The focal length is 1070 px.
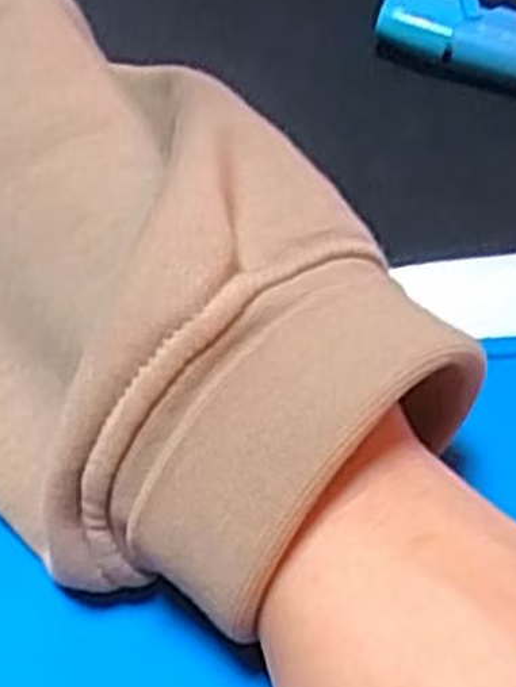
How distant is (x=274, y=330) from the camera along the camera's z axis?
199 millimetres

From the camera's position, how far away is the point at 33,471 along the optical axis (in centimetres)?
22.5

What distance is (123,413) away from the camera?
0.190m

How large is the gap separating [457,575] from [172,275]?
7.3 cm

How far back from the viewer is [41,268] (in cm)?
22.0

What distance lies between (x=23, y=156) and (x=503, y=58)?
0.159 m

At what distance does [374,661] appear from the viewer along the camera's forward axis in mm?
176

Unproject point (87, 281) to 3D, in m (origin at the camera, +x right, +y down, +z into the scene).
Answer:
(-0.033, -0.011, 0.211)

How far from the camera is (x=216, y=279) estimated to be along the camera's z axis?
194 millimetres

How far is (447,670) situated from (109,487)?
7.0 cm

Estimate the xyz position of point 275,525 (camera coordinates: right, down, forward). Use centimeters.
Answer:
(0.3, 3.2, 18.2)

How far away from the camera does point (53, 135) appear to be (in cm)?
22.4

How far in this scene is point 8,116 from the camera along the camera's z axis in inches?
8.89

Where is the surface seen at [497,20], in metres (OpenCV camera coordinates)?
(0.069, -0.092, 0.321)

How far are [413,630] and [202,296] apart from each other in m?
0.069

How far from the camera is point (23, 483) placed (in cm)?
22.5

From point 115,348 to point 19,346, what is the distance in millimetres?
46
